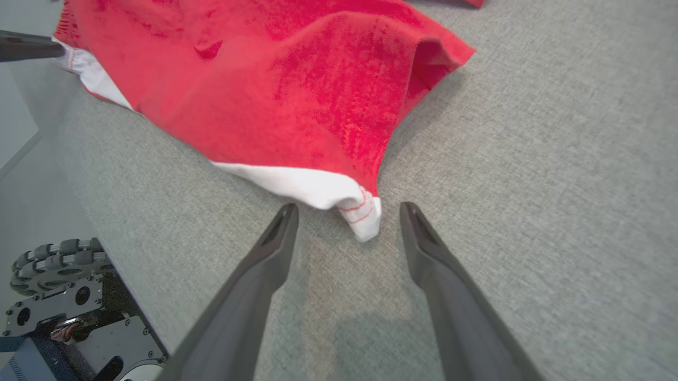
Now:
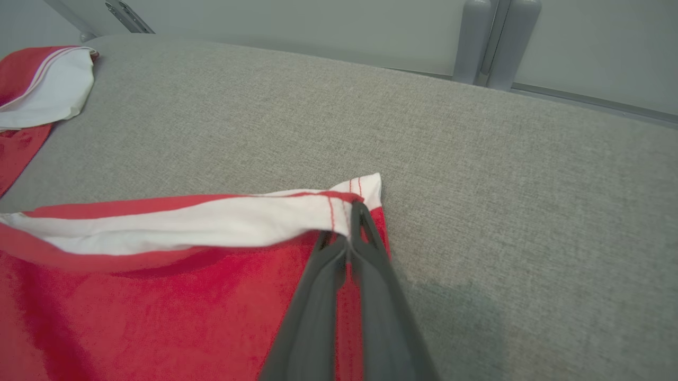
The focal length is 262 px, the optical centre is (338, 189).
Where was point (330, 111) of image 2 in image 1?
out of view
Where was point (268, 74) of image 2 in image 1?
out of view
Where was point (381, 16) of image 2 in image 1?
out of view
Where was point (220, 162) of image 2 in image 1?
out of view
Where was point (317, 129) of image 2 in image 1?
out of view
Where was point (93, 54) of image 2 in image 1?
out of view
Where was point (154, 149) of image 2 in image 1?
out of view
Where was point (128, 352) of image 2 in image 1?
out of view
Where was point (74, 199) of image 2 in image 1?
out of view
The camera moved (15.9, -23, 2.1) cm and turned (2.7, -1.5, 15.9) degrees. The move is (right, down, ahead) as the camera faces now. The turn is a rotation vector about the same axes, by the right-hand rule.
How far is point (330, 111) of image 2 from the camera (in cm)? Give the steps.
Same point in image 1: out of view, so can't triangulate
Estimated depth ≈ 19.6 cm
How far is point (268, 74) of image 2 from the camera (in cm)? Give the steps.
Same point in image 1: out of view, so can't triangulate
Estimated depth ≈ 23.8 cm
